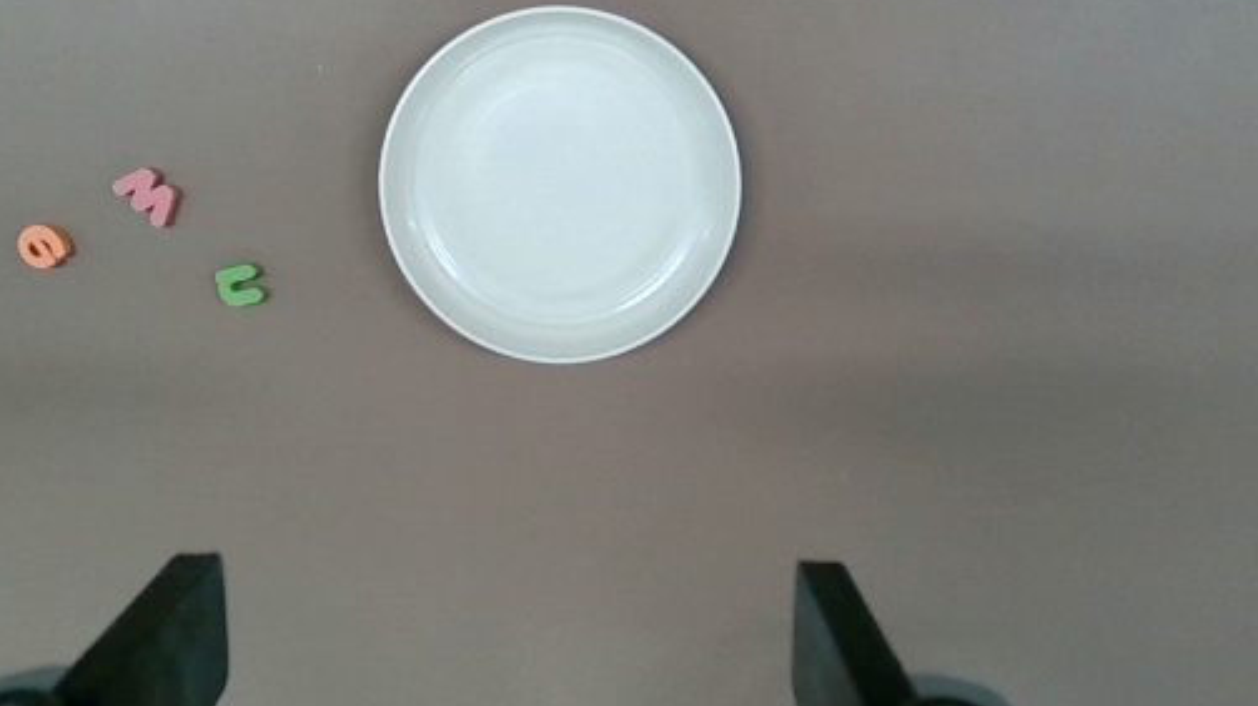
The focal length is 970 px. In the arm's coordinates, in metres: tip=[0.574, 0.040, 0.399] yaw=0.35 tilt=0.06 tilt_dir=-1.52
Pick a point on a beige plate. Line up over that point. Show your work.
Beige plate: at (562, 186)
Spot straight below the gripper: (568, 215)
Offset right in the image ≈ -0.004 m
Offset up in the image ≈ 0.016 m
Image right, in the arm's axes = (cos(yaw), sin(yaw)) = (cos(0.35), sin(0.35)) = (0.939, 0.343)
Image up, in the arm's axes = (-sin(yaw), cos(yaw)) = (-0.343, 0.939)
Move = offset right · image right + offset up · image up = -0.004 · (0.939, 0.343) + 0.016 · (-0.343, 0.939) = (-0.009, 0.014) m
Target = tip + move = (0.574, 0.040) + (-0.009, 0.014) = (0.565, 0.054) m
Distance to move = √((-0.009)² + 0.014²) = 0.017 m
Lined up before moving (within 0.02 m)? 0.017 < 0.02, so yes
